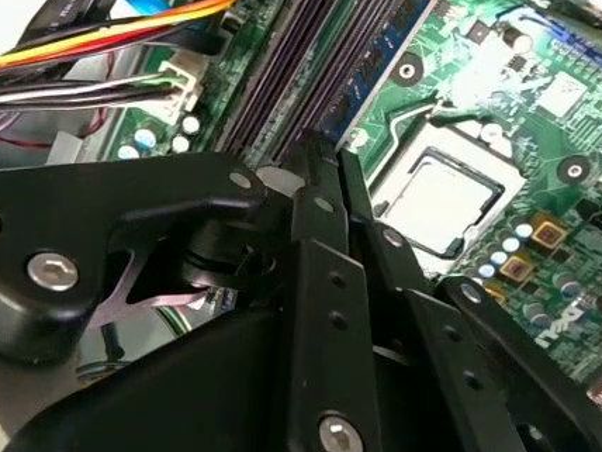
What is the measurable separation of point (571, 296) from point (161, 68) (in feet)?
0.607

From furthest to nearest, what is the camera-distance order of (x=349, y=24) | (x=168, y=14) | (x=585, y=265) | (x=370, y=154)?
1. (x=585, y=265)
2. (x=370, y=154)
3. (x=349, y=24)
4. (x=168, y=14)

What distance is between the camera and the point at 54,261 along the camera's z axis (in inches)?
2.91

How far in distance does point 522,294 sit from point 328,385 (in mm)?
190

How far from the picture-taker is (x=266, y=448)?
68mm

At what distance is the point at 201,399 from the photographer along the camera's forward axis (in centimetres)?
7.1

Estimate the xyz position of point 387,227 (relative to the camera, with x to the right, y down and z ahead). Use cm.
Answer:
(2.1, 0.0, 13.9)

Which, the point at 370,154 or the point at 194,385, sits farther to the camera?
the point at 370,154

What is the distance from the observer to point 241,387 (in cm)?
7.6

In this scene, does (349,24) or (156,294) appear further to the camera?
(349,24)

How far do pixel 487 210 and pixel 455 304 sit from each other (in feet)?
0.337

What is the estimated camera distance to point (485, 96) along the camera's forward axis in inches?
7.72

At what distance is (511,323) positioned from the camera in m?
0.123

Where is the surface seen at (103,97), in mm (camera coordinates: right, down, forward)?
(-56, -36, 154)

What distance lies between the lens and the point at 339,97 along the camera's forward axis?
0.601ft

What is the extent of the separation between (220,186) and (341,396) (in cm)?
5.6

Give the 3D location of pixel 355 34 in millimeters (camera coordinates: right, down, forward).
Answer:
(18, -63, 180)

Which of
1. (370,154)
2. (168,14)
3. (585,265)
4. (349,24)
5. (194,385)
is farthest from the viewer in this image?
(585,265)

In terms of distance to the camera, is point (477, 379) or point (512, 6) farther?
point (512, 6)

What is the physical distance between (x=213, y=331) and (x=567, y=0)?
0.388 ft

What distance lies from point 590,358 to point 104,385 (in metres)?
0.248

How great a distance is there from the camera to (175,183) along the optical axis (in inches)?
4.13

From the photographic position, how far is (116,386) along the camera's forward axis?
67 millimetres
